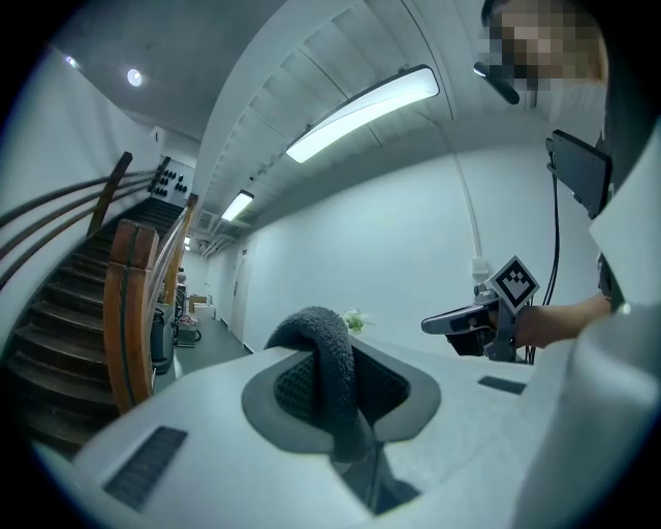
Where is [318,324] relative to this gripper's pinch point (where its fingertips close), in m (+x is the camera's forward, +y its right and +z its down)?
(-0.021, -0.017, -0.015)

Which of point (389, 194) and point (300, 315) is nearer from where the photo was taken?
point (300, 315)

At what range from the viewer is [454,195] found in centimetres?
83.3

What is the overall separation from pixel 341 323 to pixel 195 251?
5968mm

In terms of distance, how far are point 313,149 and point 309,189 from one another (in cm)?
86.4

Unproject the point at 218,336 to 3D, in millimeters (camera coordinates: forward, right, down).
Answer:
(2470, -2257, 1479)

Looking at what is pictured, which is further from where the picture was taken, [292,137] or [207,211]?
[207,211]

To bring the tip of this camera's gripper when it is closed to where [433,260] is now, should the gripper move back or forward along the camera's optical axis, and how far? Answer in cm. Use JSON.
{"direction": "forward", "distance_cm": 76.1}

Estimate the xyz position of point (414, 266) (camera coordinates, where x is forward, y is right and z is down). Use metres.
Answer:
(0.942, 0.527, 0.032)

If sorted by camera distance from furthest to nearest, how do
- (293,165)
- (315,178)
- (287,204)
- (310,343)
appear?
1. (287,204)
2. (315,178)
3. (293,165)
4. (310,343)

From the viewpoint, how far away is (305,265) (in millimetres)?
1652

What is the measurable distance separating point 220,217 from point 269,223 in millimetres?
1158

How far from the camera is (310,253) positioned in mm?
1636

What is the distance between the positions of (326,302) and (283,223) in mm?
1401

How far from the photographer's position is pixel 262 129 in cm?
119.0

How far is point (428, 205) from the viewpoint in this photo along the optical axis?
0.949m

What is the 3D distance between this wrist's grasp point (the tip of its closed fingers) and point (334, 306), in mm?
1219

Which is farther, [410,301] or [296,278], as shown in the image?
[296,278]

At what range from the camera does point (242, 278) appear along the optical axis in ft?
9.288

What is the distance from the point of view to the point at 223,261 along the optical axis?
4222 mm

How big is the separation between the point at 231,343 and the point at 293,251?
215.0 centimetres

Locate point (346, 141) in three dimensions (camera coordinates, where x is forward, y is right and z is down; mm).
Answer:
(1342, 132, -1218)

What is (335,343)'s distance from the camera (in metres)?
0.084

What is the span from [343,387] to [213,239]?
5072mm

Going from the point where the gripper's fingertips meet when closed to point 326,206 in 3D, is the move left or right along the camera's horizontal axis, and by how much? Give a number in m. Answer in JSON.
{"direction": "left", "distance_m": 0.079}

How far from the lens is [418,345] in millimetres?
808

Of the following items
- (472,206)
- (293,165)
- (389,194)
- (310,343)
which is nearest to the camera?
(310,343)
